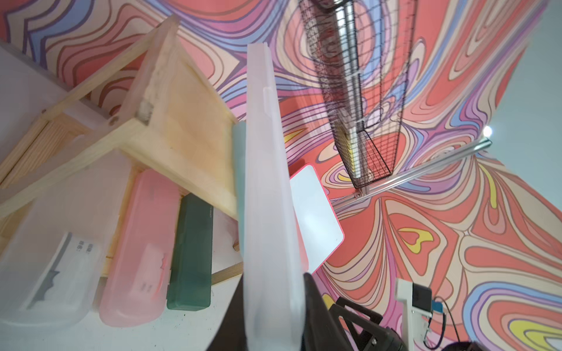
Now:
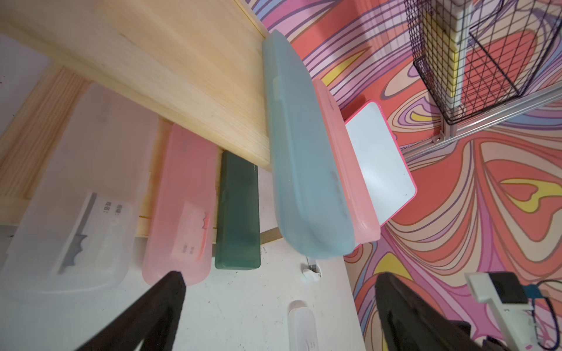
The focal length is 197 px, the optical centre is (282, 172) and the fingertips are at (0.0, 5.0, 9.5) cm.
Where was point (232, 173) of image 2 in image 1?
[190, 217]
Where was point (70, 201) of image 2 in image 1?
[49, 240]
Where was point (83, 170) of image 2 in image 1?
[62, 212]
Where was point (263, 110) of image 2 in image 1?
[232, 176]
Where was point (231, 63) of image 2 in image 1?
[213, 147]
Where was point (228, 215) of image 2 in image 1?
[184, 256]
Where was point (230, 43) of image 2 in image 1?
[213, 133]
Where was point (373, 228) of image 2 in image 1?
[306, 268]
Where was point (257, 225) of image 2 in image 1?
[209, 267]
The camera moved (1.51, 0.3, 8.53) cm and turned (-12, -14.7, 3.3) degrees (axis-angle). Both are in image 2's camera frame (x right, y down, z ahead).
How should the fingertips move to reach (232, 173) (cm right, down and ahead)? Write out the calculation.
Match in image 1: (190, 217)
Lens distortion: small
Without the rotation = (190, 217) rotated by (12, 14.7, -3.3) degrees = (249, 176)
Shift in x = 249 - 232 = 17 px
Pixels from centre = 249 - 282 = -33 px
Depth = (focal length · move right - pixels from centre · move ahead) / shift = (197 · 1.51 - (-33) · 8.53) / 17 = (297.47 - (-281.49)) / 17 = 578.96 / 17 = 34.1 cm
Right of the camera ≈ -8.6 cm
Down from the camera ≈ 0.0 cm
From the fingertips = (right, down, depth) - fingertips = (-8.6, 0.0, 34.1) - (0.0, 5.0, 9.5) = (-8.6, -5.0, 24.6) cm
Would the fingertips close on that exact spot? no
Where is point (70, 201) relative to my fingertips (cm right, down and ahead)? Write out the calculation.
Match in image 1: (49, 240)
Lens distortion: small
Without the rotation = (49, 240) rotated by (12, 14.7, -3.3) degrees = (152, 196)
Shift in x = 152 - 70 = 82 px
Pixels from centre = 152 - 282 = -130 px
Depth = (focal length · move right - pixels from centre · move ahead) / shift = (197 · 1.51 - (-130) · 8.53) / 82 = (297.47 - (-1108.9)) / 82 = 1406.37 / 82 = 17.2 cm
Right of the camera ≈ -18.6 cm
Down from the camera ≈ 2.4 cm
From the fingertips = (right, down, depth) - fingertips = (-18.6, 2.4, 17.2) - (0.0, 5.0, 9.5) = (-18.6, -2.6, 7.7) cm
Would the fingertips close on that exact spot? no
